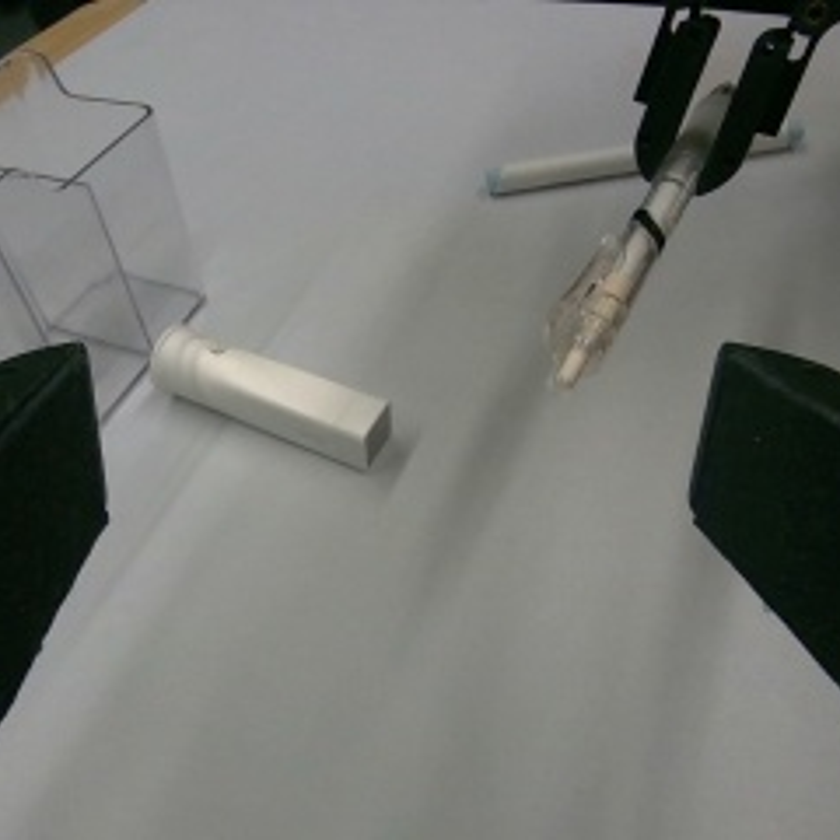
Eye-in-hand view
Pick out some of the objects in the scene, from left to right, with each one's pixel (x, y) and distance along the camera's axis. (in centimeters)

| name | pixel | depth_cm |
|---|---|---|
| white rectangular tube | [344, 425] | 24.8 |
| white marker | [614, 162] | 34.9 |

